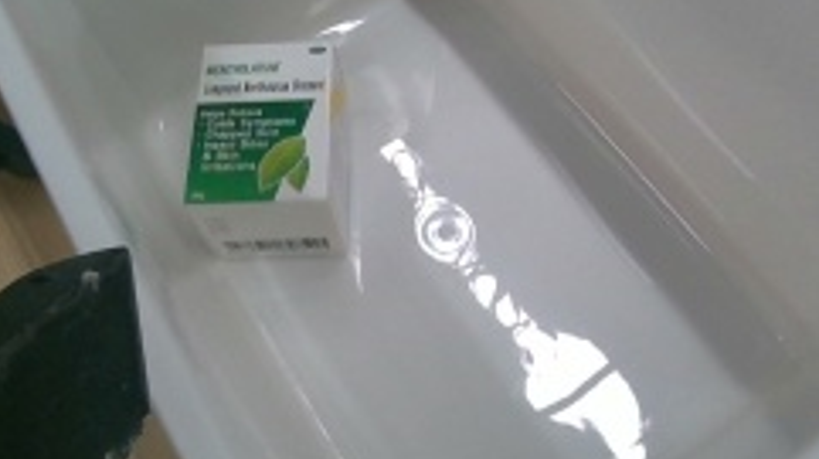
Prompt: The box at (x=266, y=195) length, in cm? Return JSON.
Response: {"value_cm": 7.2}

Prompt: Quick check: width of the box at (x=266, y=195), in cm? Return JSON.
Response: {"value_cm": 4.8}

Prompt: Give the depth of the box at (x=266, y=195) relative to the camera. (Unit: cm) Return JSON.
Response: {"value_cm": 23.4}

